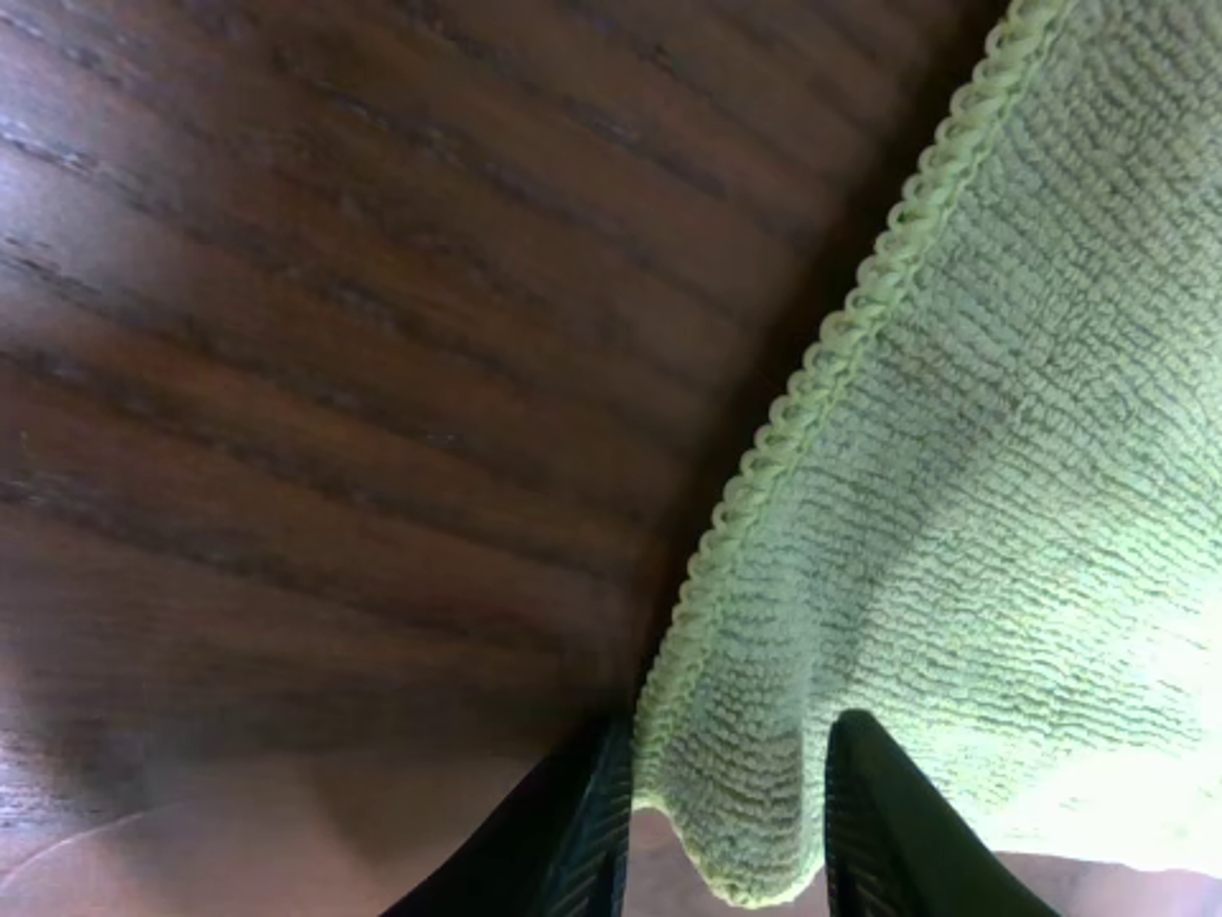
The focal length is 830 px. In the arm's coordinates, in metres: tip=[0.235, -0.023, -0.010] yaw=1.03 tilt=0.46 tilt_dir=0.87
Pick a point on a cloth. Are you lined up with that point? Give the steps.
Cloth: pixel (1111, 538)
Where the gripper would land: (705, 742)
Error right in the picture ≈ 0.066 m
Error up in the picture ≈ 0.009 m
Picture right, in the arm's axes = (cos(yaw), sin(yaw)) = (cos(1.03), sin(1.03)) = (0.515, 0.857)
Picture up, in the arm's axes = (-sin(yaw), cos(yaw)) = (-0.857, 0.515)
Move = error right * picture right + error up * picture up = 0.066 * (0.515, 0.857) + 0.009 * (-0.857, 0.515) = (0.026, 0.061) m
New position = tip + move = (0.235, -0.023) + (0.026, 0.061) = (0.261, 0.038) m
Length of the move = sqrt(0.026^2 + 0.061^2) = 0.066 m
Lined up (within 0.02 m)? 0.066 >= 0.02, so no
